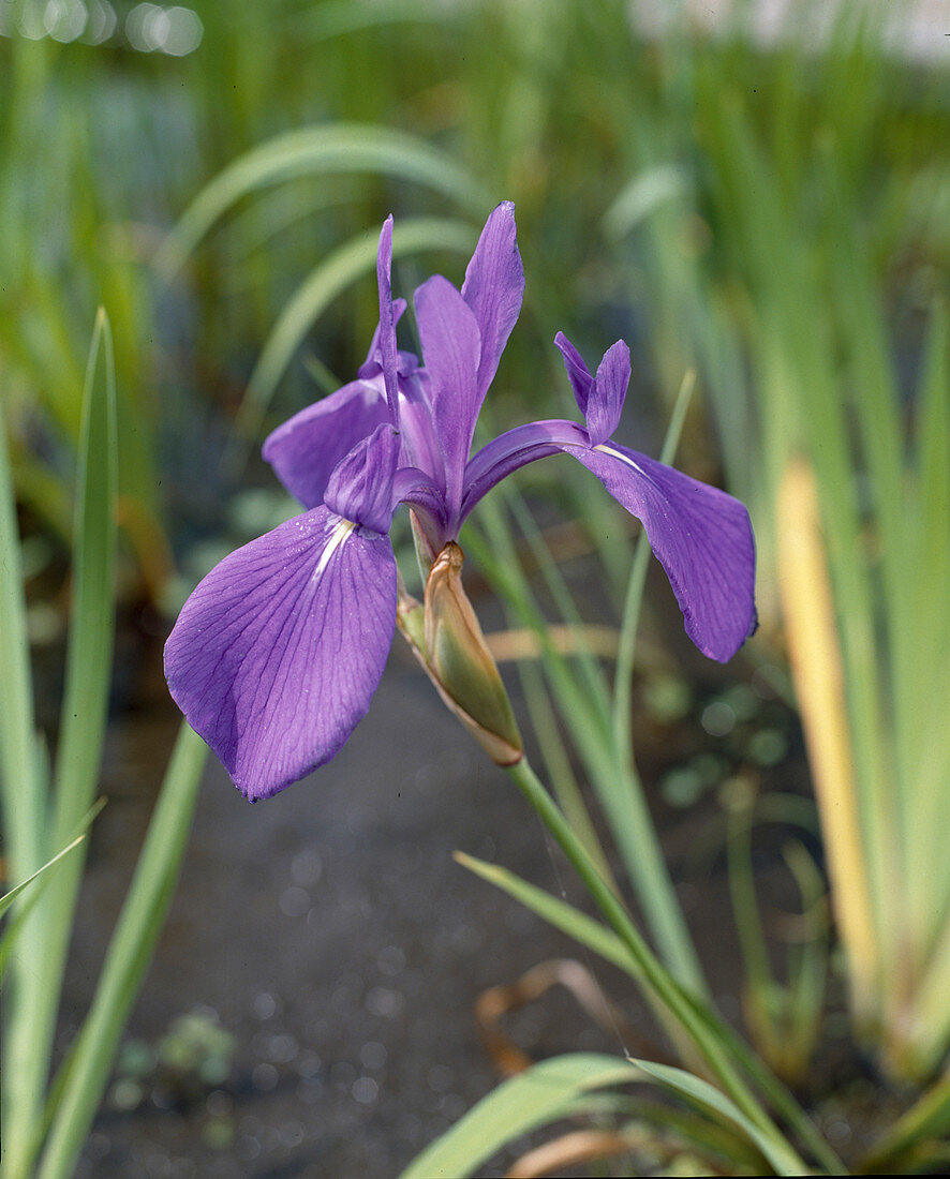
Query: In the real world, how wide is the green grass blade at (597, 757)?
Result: 0.8 cm.
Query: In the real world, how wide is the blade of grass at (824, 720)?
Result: 1.3 cm.
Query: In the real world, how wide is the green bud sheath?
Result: 1.3 cm.
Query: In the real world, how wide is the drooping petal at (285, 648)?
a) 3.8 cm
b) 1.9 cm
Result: a
